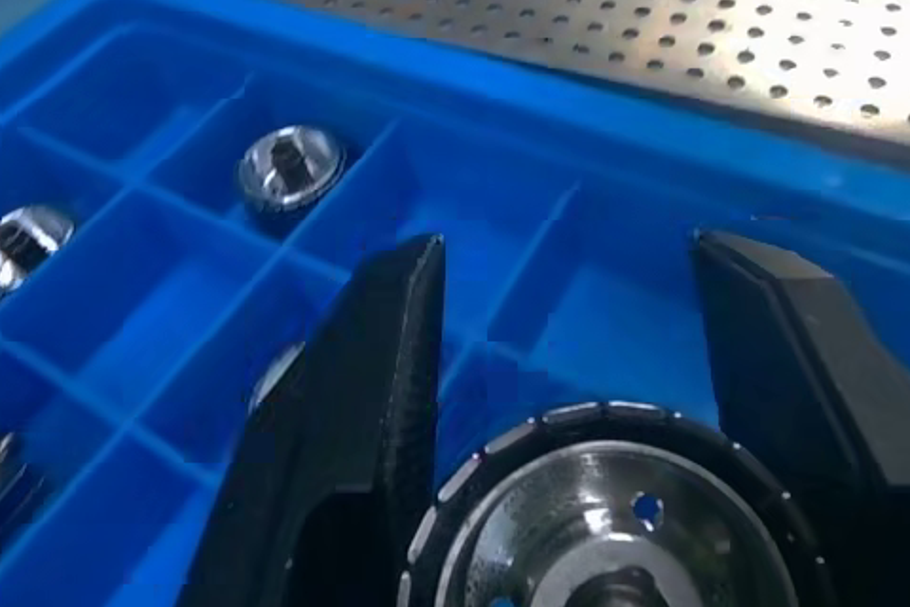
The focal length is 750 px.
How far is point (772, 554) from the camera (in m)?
0.066
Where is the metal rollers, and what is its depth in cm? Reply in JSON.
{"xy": [611, 532], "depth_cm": 7.2}
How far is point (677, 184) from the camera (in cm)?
16.1
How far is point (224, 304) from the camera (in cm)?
20.4
